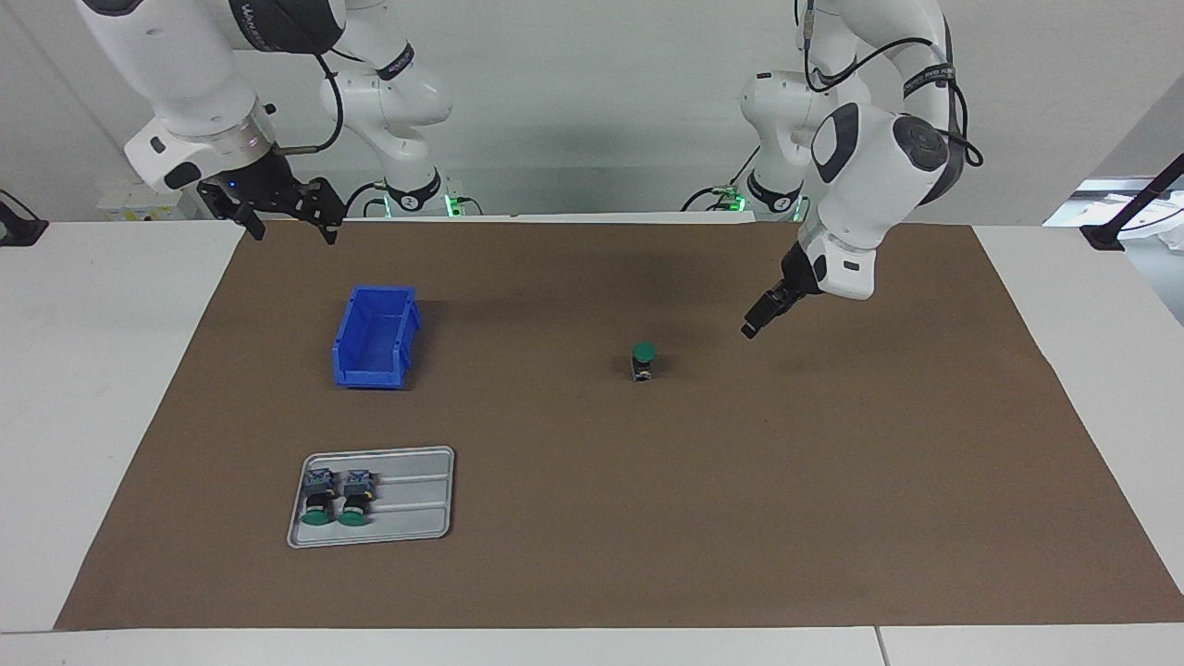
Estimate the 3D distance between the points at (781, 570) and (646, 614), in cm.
21.0
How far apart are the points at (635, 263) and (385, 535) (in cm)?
68.1
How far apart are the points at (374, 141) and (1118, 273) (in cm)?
158.2
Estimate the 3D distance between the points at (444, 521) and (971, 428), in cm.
88.6
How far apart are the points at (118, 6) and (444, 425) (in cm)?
67.3
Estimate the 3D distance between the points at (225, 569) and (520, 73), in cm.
137.5
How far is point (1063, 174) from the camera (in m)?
2.001
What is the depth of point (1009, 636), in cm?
78.9
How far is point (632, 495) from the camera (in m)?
0.895
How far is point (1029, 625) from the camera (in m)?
0.798
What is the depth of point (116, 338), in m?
1.045
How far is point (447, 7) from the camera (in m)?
1.463
